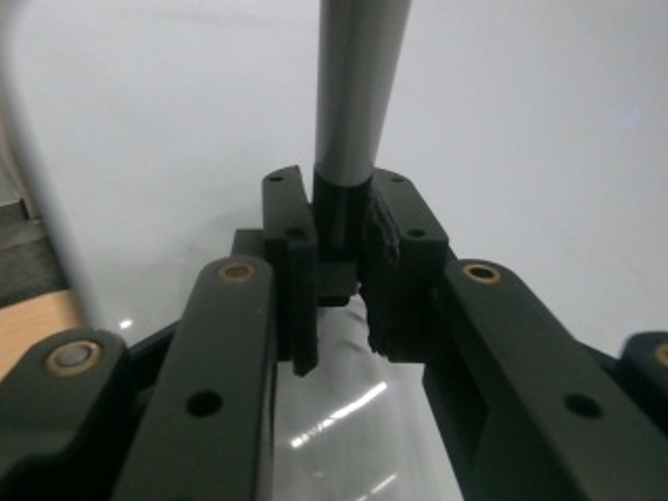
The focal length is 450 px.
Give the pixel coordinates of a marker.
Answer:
(358, 94)

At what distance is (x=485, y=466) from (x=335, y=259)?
0.175 feet

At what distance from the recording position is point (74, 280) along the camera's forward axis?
0.305 feet

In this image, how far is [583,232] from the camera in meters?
0.18

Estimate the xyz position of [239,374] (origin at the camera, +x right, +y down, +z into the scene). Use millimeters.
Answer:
(-12, 16, 57)

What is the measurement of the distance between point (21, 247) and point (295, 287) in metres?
1.41

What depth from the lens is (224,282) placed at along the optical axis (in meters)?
0.07

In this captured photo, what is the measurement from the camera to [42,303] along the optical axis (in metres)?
0.32

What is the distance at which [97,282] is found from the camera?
0.10 metres

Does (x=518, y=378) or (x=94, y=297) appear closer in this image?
(x=518, y=378)

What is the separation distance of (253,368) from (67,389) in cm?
2.3

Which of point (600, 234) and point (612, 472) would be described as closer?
point (612, 472)

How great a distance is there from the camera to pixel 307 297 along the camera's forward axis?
0.09 m

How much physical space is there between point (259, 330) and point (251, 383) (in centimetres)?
1.0

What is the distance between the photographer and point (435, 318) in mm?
86

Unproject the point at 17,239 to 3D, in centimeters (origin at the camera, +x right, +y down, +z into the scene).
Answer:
(-89.4, -3.2, 121.3)

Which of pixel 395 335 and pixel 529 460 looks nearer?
pixel 529 460

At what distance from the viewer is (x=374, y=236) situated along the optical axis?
97mm
